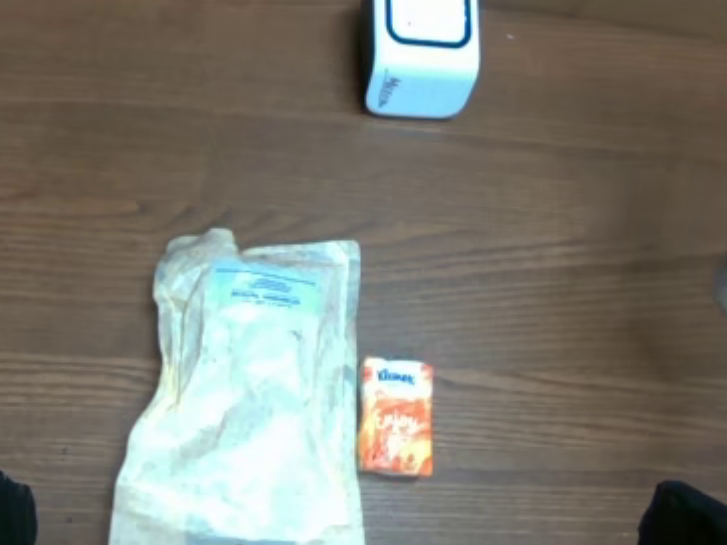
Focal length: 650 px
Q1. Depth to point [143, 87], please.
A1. 52.1 cm

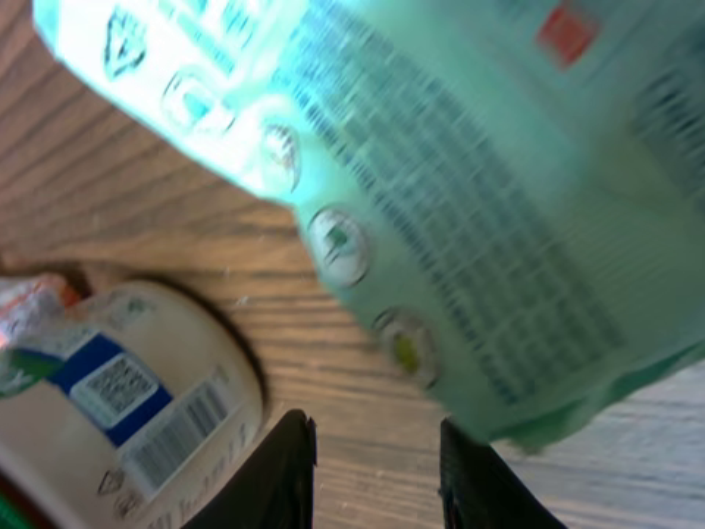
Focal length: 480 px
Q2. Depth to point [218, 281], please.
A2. 13.7 cm

